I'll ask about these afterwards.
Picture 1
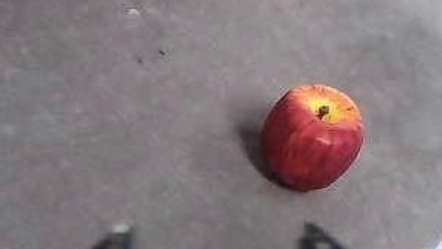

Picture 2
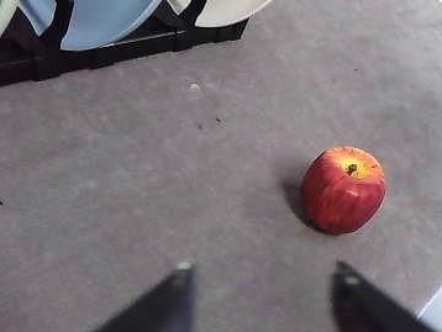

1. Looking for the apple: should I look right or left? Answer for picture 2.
Right.
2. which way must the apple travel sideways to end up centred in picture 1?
Left.
